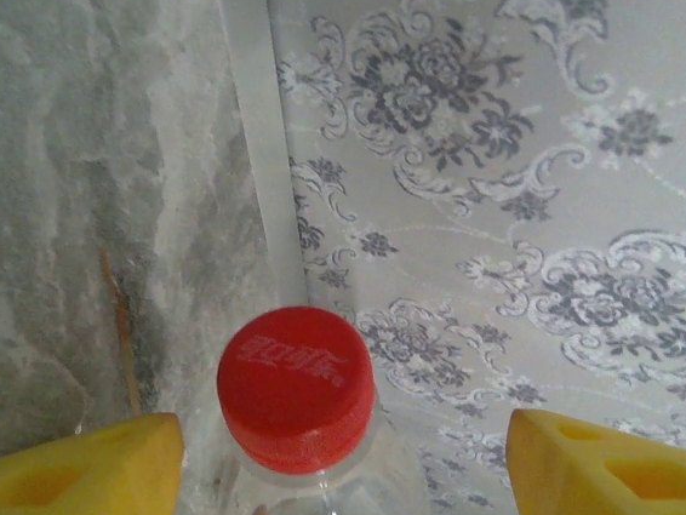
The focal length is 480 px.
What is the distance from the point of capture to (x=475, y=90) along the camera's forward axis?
0.121 metres

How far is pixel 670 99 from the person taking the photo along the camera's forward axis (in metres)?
0.104

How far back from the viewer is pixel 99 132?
73mm

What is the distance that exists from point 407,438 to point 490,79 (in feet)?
0.663

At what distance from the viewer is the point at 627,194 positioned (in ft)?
0.399

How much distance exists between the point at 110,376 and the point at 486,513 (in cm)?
26.2

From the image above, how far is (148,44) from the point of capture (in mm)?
77

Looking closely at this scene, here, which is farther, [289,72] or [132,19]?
[289,72]

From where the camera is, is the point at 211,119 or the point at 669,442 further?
the point at 669,442

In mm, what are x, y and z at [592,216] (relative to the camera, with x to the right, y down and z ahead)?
(67, -11, 130)

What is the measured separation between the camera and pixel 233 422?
0.275 feet

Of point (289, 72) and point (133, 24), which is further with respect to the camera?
point (289, 72)

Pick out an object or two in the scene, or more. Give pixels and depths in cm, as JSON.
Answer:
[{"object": "red-capped bottle", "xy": [297, 387], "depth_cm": 8.4}]

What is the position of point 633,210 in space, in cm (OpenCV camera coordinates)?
(7.5, -1.2, 12.4)

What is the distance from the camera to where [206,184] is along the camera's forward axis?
3.95 inches

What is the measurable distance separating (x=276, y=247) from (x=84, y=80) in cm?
10.1

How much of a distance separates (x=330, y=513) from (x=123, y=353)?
2.17 inches

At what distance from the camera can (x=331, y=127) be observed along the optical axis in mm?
148
